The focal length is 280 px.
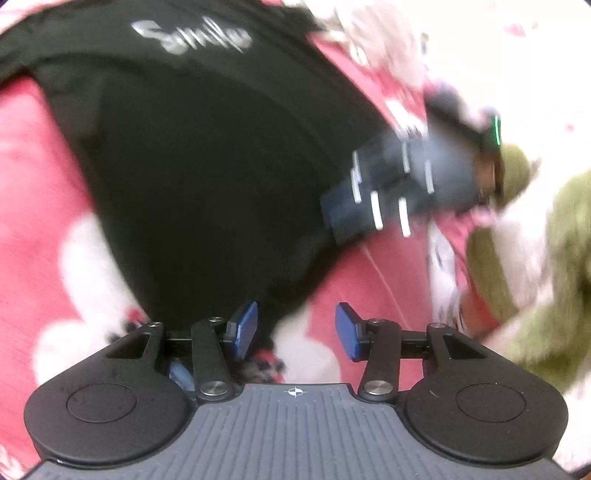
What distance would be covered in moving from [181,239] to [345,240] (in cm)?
15.8

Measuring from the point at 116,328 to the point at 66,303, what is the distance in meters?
0.038

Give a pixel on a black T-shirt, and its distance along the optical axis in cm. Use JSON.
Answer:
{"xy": [207, 166], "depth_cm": 21.1}

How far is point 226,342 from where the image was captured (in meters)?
0.092

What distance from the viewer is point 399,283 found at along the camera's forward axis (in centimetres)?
30.4

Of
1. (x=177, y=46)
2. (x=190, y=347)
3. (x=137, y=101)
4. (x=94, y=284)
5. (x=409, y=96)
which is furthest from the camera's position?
(x=409, y=96)

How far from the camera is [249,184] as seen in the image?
0.228 m

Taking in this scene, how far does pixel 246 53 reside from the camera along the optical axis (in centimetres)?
30.1

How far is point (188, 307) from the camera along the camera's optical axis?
16.8 centimetres

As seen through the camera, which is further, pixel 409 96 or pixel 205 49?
pixel 409 96

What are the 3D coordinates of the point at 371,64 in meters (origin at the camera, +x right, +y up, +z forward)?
(0.169, 0.403, 0.519)

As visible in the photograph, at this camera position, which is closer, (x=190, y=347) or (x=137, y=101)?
(x=190, y=347)

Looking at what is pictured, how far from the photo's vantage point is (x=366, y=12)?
449mm

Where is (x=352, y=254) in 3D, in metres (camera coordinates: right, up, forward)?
(0.054, -0.014, 0.271)

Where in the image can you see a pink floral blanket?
(33,177)

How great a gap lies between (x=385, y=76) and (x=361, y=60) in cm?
10.7

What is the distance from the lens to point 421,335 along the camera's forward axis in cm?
9.0

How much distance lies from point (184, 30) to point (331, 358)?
0.416 meters

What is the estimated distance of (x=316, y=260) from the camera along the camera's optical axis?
24.2cm
